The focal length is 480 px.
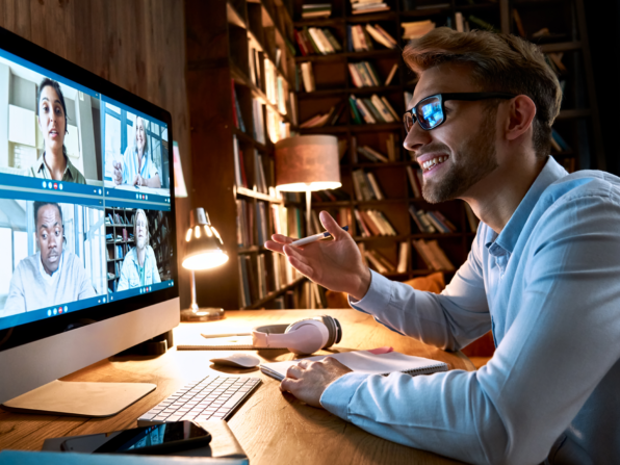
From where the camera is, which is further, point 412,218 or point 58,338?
point 412,218

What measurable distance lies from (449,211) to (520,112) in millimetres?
3258

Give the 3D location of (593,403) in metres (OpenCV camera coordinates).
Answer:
(0.45, 0.27, 0.79)

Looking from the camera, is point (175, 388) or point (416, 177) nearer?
point (175, 388)

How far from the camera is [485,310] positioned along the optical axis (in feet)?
4.39

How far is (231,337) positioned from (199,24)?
1.70 m

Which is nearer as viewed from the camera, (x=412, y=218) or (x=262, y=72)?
(x=262, y=72)

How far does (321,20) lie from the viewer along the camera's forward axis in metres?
4.27

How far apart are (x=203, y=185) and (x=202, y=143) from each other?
0.21 metres

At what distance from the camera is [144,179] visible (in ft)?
3.31

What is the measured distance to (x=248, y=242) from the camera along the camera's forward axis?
8.69 feet

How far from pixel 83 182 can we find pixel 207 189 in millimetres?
1574

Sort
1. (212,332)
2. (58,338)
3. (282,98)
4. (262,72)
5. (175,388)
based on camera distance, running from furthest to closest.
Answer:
(282,98) → (262,72) → (212,332) → (175,388) → (58,338)

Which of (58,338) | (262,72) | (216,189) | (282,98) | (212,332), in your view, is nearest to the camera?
(58,338)

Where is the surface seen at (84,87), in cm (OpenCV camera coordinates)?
(-39, -25, 82)

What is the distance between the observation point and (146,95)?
74.4 inches

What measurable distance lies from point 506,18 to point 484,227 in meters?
3.30

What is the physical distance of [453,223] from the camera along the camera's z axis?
4.20 m

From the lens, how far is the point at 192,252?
157cm

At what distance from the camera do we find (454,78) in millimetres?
1116

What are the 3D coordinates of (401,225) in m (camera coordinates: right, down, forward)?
(0.81, -0.06, 4.35)

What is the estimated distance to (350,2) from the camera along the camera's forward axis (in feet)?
14.2

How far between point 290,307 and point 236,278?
1387 millimetres
